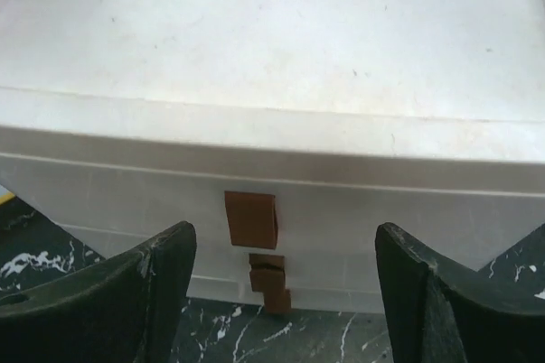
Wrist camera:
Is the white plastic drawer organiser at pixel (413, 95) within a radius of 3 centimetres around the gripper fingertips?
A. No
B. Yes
A.

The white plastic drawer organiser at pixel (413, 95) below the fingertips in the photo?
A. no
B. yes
A.

